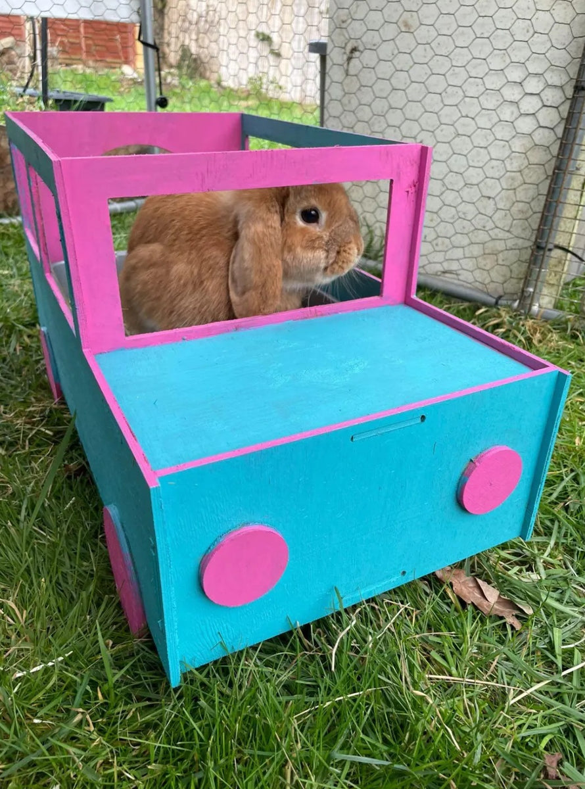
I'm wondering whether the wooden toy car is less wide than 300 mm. nope
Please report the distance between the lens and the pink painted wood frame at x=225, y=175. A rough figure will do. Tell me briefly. 896 mm.
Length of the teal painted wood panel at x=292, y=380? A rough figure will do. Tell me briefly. Around 382 mm, longest side.
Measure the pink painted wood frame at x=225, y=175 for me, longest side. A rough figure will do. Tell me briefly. Approximately 345 mm.
